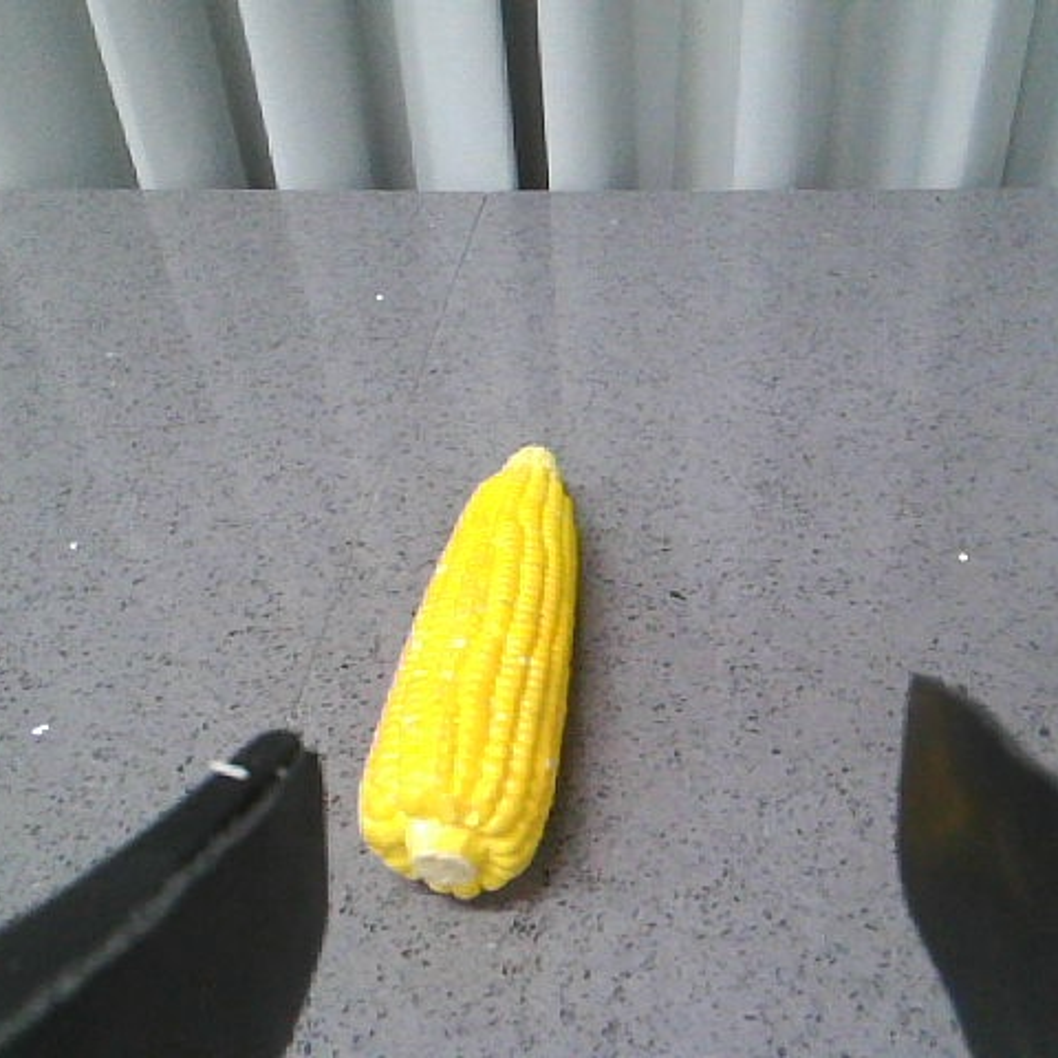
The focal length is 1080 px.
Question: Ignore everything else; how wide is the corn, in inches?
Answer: 1.9

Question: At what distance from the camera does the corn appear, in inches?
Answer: 10.9

